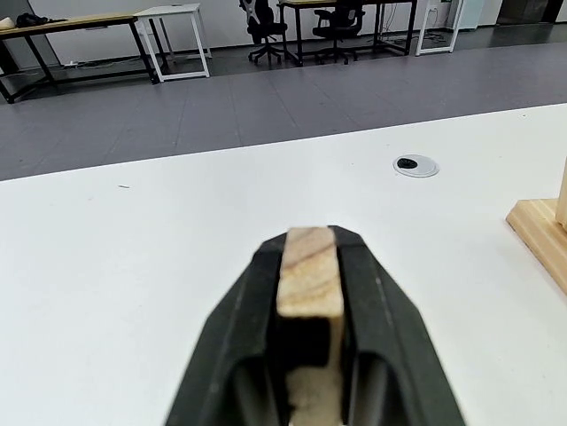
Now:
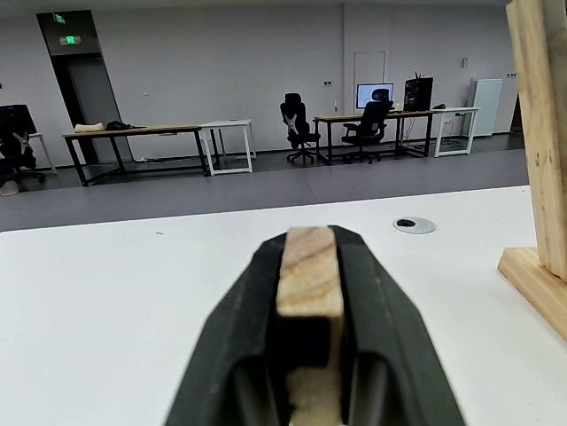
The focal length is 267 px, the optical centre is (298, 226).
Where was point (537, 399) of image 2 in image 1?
[548, 371]
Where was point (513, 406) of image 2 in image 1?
[527, 380]
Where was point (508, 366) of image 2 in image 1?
[521, 337]
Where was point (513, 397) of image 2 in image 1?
[527, 369]
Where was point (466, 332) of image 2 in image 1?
[480, 300]
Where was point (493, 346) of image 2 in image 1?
[507, 315]
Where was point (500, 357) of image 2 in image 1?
[514, 326]
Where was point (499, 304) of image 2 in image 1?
[509, 265]
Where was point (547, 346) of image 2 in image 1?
[555, 311]
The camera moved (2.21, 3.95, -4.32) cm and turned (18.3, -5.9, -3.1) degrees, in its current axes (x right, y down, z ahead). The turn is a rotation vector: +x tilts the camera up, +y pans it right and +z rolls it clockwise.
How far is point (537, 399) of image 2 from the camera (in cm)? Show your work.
Same point in image 1: (548, 371)
Lens distortion: small
Corrected for the turn = (548, 371) rotated by (-18.3, 5.9, 3.1) degrees = (689, 569)
Shift in y = 569 - 399 = 170 px
Pixels from centre = 569 - 226 = 343 px
Depth = (focal length · move down - pixels from centre · move ahead) / shift = (267 · 3.95 - 343 · (-4.32)) / 170 = (1054.65 - (-1481.76)) / 170 = 2536.41 / 170 = 14.9 cm
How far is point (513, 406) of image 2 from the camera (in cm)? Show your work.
Same point in image 1: (527, 380)
Lens distortion: small
Corrected for the turn = (527, 380) rotated by (-18.3, 5.9, 3.1) degrees = (658, 582)
Shift in y = 582 - 406 = 176 px
Pixels from centre = 582 - 226 = 356 px
Depth = (focal length · move down - pixels from centre · move ahead) / shift = (267 · 3.95 - 356 · (-4.32)) / 176 = (1054.65 - (-1537.92)) / 176 = 2592.57 / 176 = 14.7 cm
